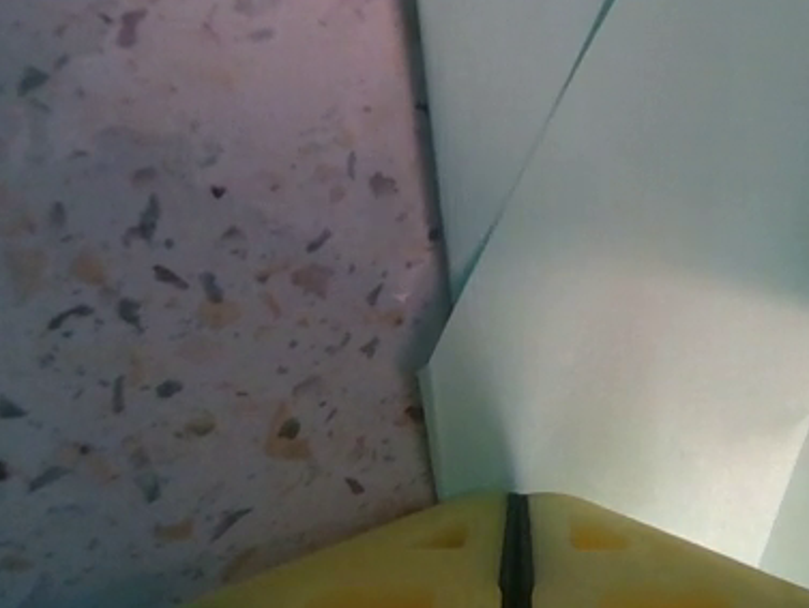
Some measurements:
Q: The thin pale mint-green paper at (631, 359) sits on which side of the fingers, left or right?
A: right
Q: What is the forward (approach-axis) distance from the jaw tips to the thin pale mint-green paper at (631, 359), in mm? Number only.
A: 13
